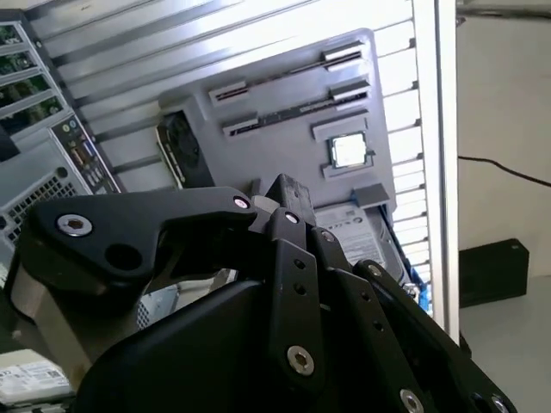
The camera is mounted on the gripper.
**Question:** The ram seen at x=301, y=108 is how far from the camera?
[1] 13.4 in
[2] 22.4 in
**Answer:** 1

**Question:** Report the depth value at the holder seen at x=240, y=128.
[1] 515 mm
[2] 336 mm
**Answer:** 2

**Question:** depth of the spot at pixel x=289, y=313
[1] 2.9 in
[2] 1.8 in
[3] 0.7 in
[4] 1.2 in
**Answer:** 1

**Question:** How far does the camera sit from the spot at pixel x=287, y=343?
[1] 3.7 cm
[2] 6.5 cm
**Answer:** 2

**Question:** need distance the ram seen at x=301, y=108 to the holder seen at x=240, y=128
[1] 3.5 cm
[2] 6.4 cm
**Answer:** 2

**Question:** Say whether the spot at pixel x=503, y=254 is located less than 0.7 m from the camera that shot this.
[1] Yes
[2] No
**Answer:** 2

